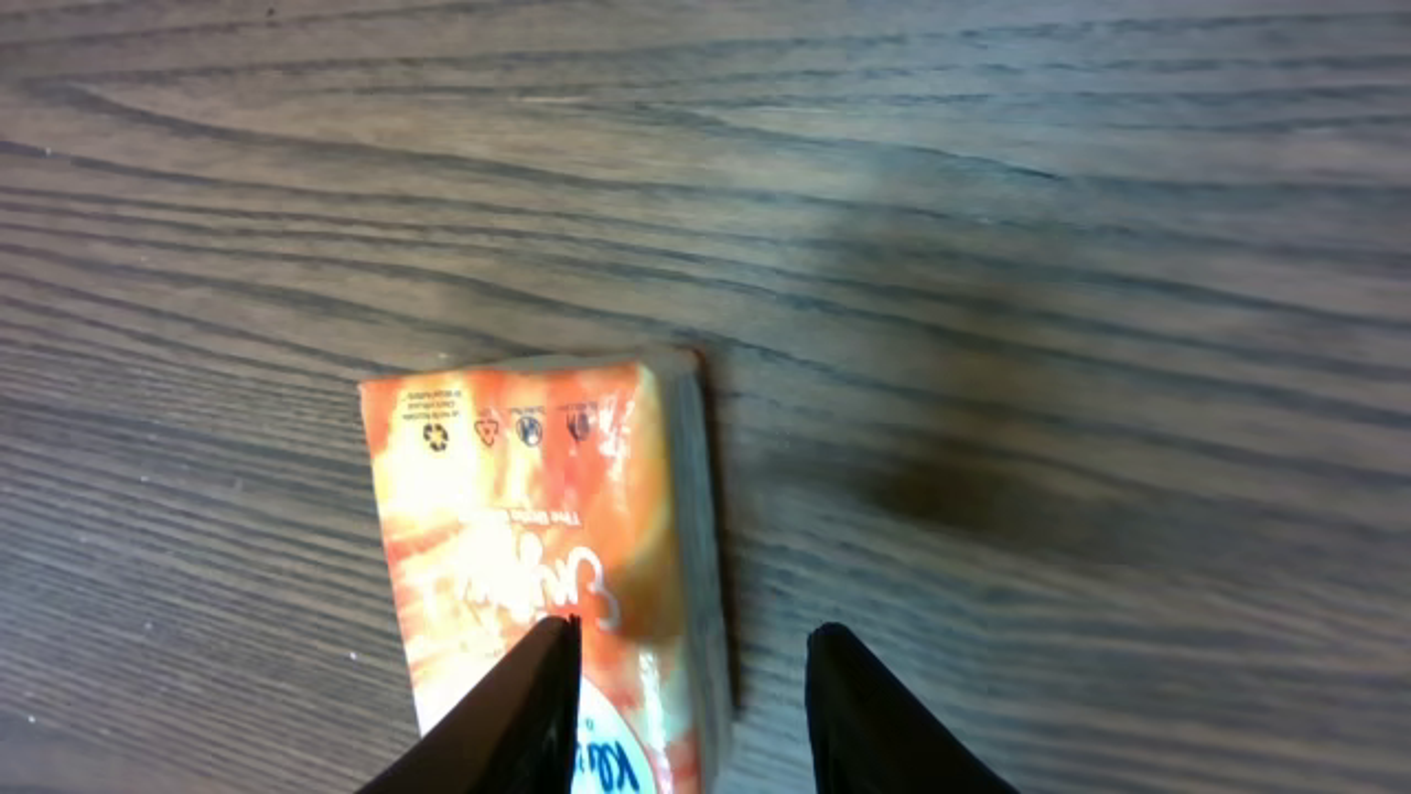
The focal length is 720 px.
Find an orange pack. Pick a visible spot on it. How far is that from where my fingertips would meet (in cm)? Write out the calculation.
Where the fingertips would meet: at (697, 657), depth ≈ 9.5 cm
Orange pack: at (541, 473), depth ≈ 10.5 cm
Ahead = object depth - fingertip depth = 10.5 - 9.5 = 1.0 cm
Right of the fingertips ≈ -2.3 cm
Down from the fingertips ≈ -2.3 cm
Total distance = √(ahead² + right² + down²) = √(1.0² + (-2.3)² + (-2.3)²) = 3.4 cm
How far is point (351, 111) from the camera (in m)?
0.136
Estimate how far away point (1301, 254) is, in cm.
9.9
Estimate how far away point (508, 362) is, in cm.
13.1
